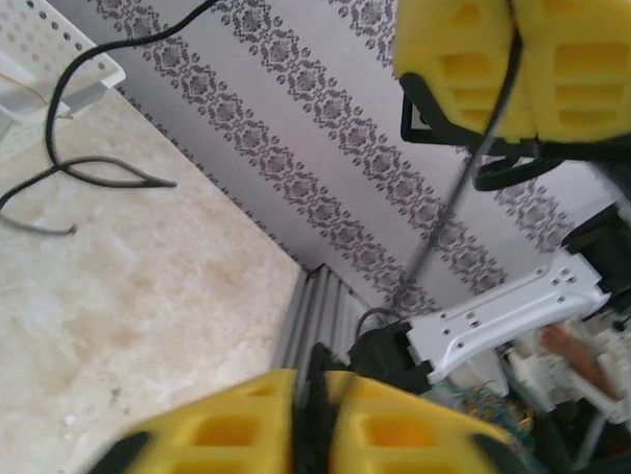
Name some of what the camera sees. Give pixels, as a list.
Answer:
- thin black cable (456, 192)

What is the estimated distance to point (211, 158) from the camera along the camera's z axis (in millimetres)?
712

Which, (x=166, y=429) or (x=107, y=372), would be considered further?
(x=107, y=372)

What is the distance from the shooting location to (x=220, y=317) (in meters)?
0.47

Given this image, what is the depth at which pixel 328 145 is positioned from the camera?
0.68 meters

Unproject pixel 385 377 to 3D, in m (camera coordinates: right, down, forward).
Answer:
(0.071, 0.143, 0.419)

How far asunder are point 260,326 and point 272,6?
462mm

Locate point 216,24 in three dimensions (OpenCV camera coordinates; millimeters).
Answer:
(-152, -325, 625)

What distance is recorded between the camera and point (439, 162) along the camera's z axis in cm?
67.0

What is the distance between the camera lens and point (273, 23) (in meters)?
0.61

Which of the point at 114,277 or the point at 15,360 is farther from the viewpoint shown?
the point at 114,277

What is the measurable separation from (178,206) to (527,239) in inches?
22.29

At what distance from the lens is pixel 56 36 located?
0.46 metres

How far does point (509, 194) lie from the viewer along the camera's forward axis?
670 millimetres

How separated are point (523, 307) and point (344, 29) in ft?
1.49

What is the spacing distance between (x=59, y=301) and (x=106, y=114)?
12.43 inches

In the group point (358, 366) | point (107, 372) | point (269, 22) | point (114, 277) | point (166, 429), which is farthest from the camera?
point (269, 22)

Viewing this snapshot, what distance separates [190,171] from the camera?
620 millimetres
